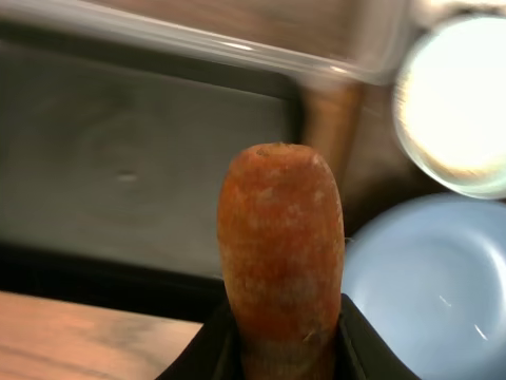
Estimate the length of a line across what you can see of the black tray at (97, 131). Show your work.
True size ~ 19.5 cm
Edges: (79, 302), (126, 46)
Size in pixels = sqrt((126 - 79)**2 + (302 - 46)**2) = 260 px
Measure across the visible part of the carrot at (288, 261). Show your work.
True size ~ 2.8 cm
Edges: (221, 261), (342, 261)
Size in pixels = 342 - 221 = 121 px
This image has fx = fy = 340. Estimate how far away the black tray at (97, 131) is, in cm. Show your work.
Distance from the camera = focal length * true size / size in pixels = 340 * 19.5 / 260 = 25.5 cm
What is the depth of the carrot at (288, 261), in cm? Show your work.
Distance from the camera = focal length * true size / size in pixels = 340 * 2.8 / 121 = 7.9 cm
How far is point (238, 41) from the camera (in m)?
0.265
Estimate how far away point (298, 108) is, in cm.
27.3
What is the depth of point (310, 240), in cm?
7.4
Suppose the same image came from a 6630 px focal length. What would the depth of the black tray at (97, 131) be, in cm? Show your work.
Distance from the camera = focal length * true size / size in pixels = 6630 * 19.5 / 260 = 497.2 cm
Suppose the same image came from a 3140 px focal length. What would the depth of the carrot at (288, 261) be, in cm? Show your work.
Distance from the camera = focal length * true size / size in pixels = 3140 * 2.8 / 121 = 72.7 cm
